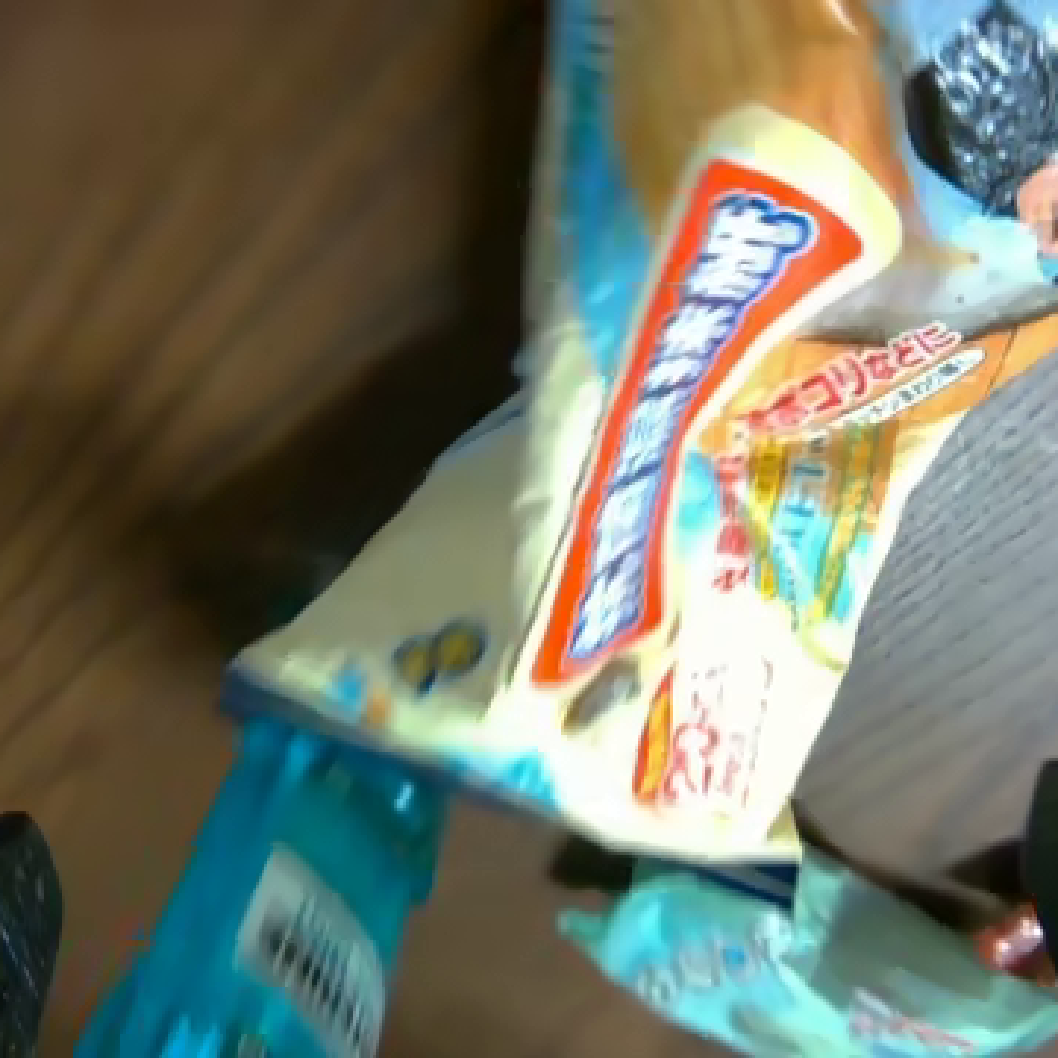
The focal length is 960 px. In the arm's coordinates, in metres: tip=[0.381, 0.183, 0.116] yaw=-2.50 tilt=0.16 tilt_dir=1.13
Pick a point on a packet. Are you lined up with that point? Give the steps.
Packet: pixel (862, 192)
Where the gripper would land: (566, 567)
Offset right in the picture ≈ 0.035 m
Offset up in the picture ≈ 0.055 m
Picture right, in the arm's axes = (cos(yaw), sin(yaw)) = (cos(-2.50), sin(-2.50)) = (-0.801, -0.598)
Picture up, in the arm's axes = (-sin(yaw), cos(yaw)) = (0.598, -0.801)
Move = offset right × picture right + offset up × picture up = 0.035 × (-0.801, -0.598) + 0.055 × (0.598, -0.801) = (0.005, -0.065) m
Goal = tip + move = (0.381, 0.183) + (0.005, -0.065) = (0.386, 0.118) m
Length of the move = √(0.005² + (-0.065)²) = 0.065 m
Lined up (within 0.02 m)? 0.065 ≥ 0.02, so no
